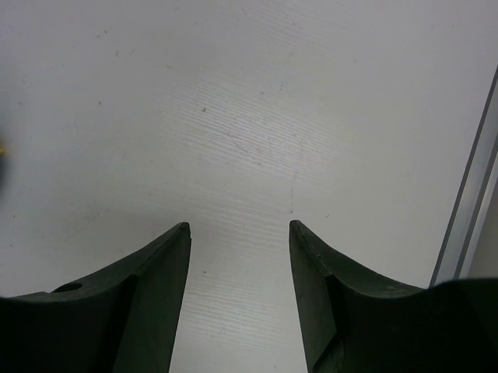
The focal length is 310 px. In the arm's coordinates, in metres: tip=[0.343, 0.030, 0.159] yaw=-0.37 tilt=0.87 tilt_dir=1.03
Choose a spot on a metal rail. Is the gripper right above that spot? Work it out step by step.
Metal rail: pixel (474, 195)
Spot straight below the gripper: (217, 207)
Offset right in the image ≈ 0.289 m
Offset up in the image ≈ 0.004 m
Image right, in the arm's axes = (cos(yaw), sin(yaw)) = (cos(-0.37), sin(-0.37)) = (0.932, -0.362)
Image up, in the arm's axes = (-sin(yaw), cos(yaw)) = (0.362, 0.932)
Move = offset right × image right + offset up × image up = 0.289 × (0.932, -0.362) + 0.004 × (0.362, 0.932) = (0.271, -0.101) m
New position = tip + move = (0.343, 0.030) + (0.271, -0.101) = (0.614, -0.071) m
Length of the move = √(0.271² + (-0.101)²) = 0.289 m
Lined up (within 0.02 m)? 0.289 ≥ 0.02, so no
